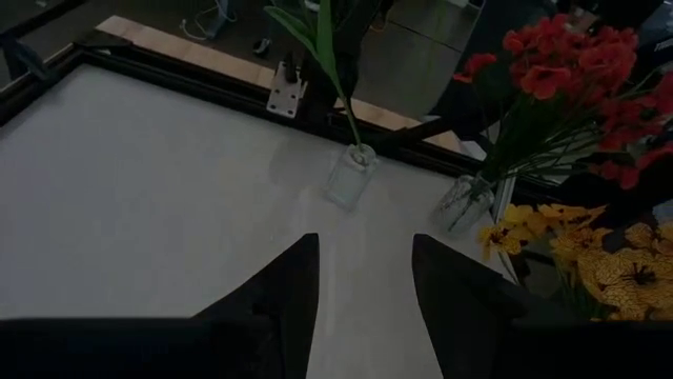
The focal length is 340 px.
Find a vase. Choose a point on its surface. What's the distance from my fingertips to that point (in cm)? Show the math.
Where the fingertips would meet: pixel (370, 251), depth ≈ 11.0 cm
Vase: pixel (355, 164), depth ≈ 47.9 cm
Forward = object depth - fingertip depth = 47.9 - 11.0 = 36.9 cm
Right of the fingertips ≈ 1.4 cm
Down from the fingertips ≈ -5.8 cm
Straight-line distance = sqrt(forward^2 + right^2 + down^2) = sqrt(36.9^2 + 1.4^2 + (-5.8)^2) = 37.4 cm
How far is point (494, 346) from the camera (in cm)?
6.1
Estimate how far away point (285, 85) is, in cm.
64.1
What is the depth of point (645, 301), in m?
0.16
